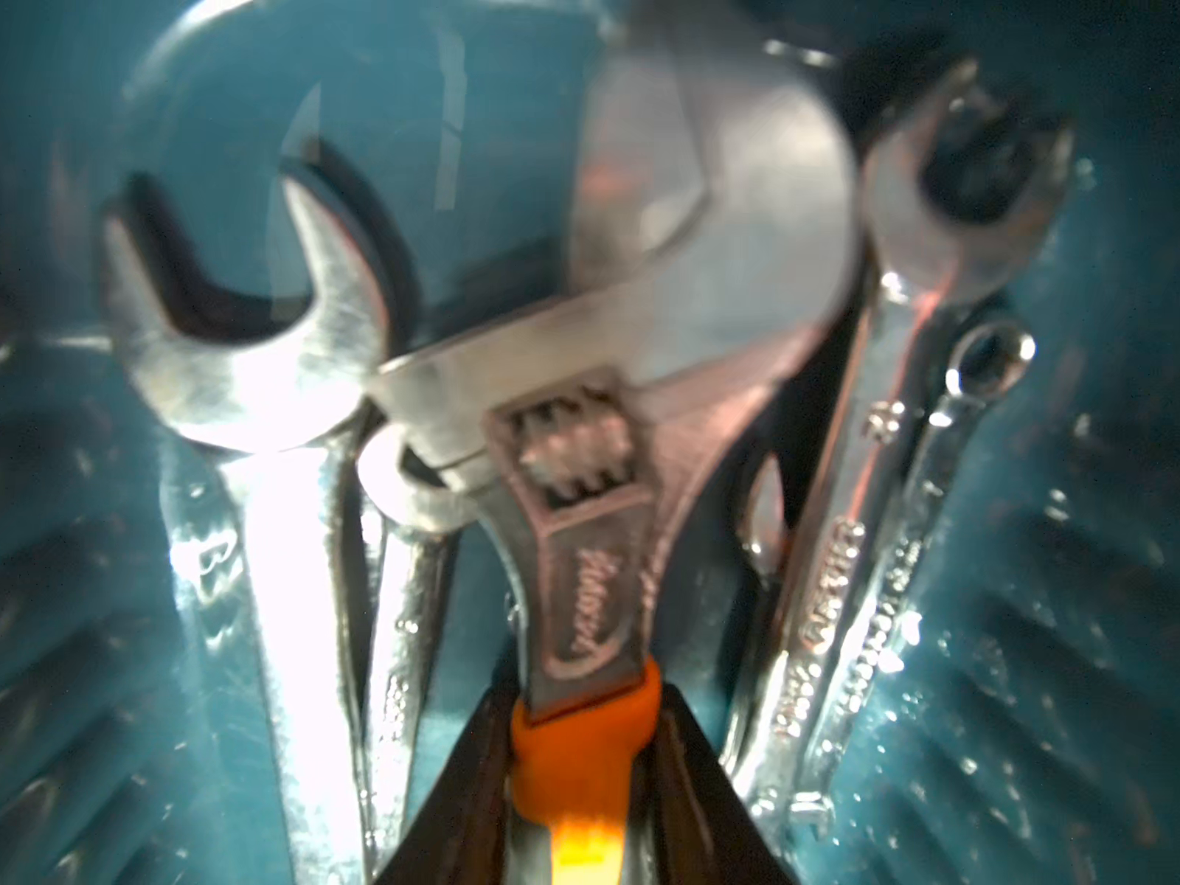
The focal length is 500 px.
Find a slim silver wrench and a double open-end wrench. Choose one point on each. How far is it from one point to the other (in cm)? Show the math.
Slim silver wrench: at (989, 361), depth ~ 7.3 cm
Double open-end wrench: at (945, 259), depth ~ 6.3 cm
Difference across the image ~ 1.8 cm
Depth difference = 7.3 - 6.3 = 1.0 cm
Total distance = sqrt(difference across the image**2 + depth difference**2) = sqrt(1.8**2 + 1.0**2) = 2.1 cm
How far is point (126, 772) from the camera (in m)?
0.084
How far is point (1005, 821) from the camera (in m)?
0.080
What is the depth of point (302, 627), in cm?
7.9
